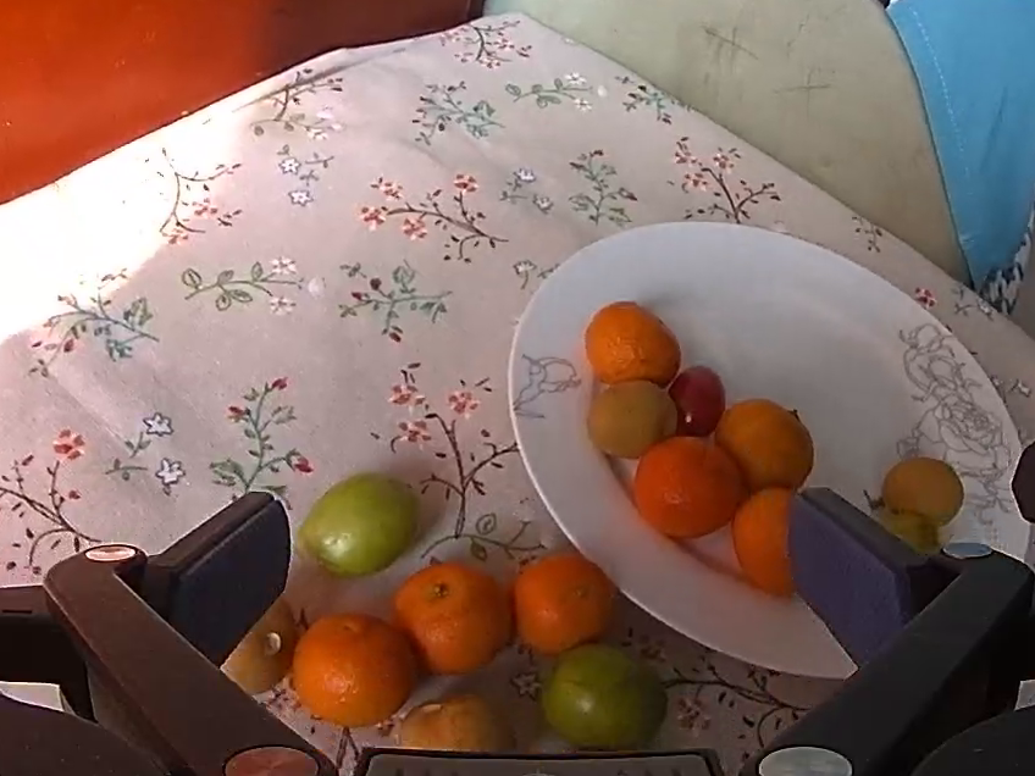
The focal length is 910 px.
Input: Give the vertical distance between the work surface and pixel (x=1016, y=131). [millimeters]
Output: about 90 mm
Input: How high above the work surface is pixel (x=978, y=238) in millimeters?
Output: about 32 mm
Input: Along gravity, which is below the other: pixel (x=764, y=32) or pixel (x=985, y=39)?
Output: pixel (x=764, y=32)
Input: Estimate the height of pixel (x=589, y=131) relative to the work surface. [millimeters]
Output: about 0 mm
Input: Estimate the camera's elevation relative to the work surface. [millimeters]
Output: about 237 mm
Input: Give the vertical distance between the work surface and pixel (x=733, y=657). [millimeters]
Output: about 16 mm
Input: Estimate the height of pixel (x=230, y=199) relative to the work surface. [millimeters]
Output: about 0 mm
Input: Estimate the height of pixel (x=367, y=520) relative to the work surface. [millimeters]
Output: about 21 mm
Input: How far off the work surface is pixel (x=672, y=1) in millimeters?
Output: about 55 mm
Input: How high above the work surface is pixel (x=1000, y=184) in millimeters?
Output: about 63 mm
